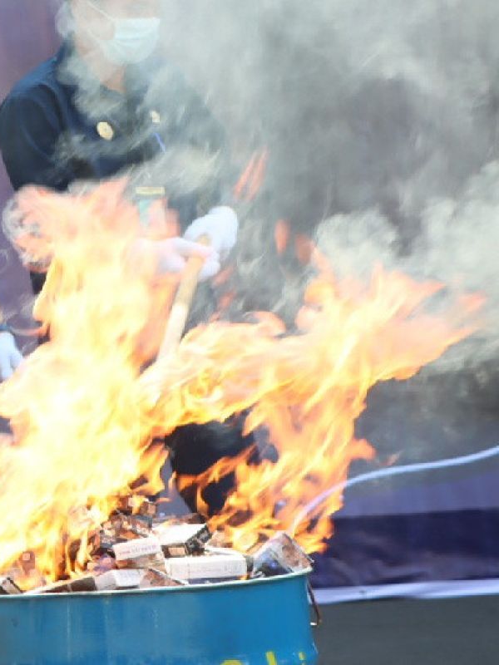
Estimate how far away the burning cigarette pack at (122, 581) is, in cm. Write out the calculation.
Opposite edges: (94, 581), (144, 578)
Real span ≈ 10.1 cm
Span in pixels = √((144 - 94)² + (581 - 578)²) = 50 px
Focal length ≈ 2930 px
Depth = focal length · real span / span in pixels = 2930 · 10.1 / 50 = 591.9 cm
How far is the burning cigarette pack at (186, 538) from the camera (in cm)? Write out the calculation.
Opposite edges: (157, 538), (210, 534)
Real span ≈ 11.8 cm
Span in pixels = √((210 - 157)² + (538 - 534)²) = 53 px
Depth = focal length · real span / span in pixels = 2930 · 11.8 / 53 = 652.3 cm
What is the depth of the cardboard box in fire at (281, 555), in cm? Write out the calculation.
Opposite edges: (250, 572), (312, 562)
Real span ≈ 13.2 cm
Span in pixels = √((312 - 250)² + (572 - 562)²) = 63 px
Depth = focal length · real span / span in pixels = 2930 · 13.2 / 63 = 613.9 cm
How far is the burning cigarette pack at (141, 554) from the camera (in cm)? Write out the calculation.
Opposite edges: (112, 553), (163, 551)
Real span ≈ 10.6 cm
Span in pixels = √((163 - 112)² + (553 - 551)²) = 51 px
Depth = focal length · real span / span in pixels = 2930 · 10.6 / 51 = 609.0 cm
